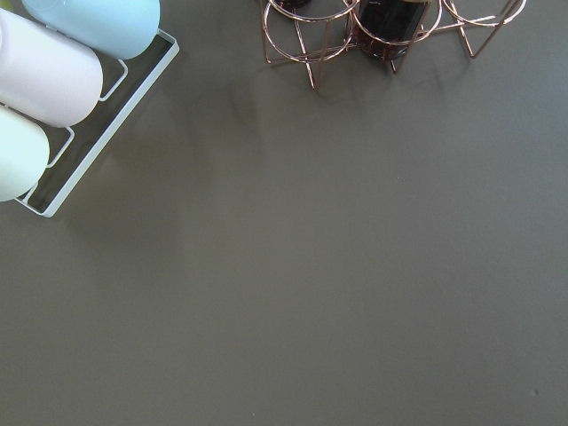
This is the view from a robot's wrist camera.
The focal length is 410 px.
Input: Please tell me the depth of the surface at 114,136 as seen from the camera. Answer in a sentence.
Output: It's roughly 43.0 cm from the lens.
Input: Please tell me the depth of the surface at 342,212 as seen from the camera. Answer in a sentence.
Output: It's roughly 41.4 cm from the lens.
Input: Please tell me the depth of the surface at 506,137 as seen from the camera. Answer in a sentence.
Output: It's roughly 43.2 cm from the lens.
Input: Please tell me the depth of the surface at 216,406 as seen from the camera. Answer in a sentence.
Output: It's roughly 37.6 cm from the lens.
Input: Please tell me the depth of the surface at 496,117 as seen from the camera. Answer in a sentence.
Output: It's roughly 43.7 cm from the lens.
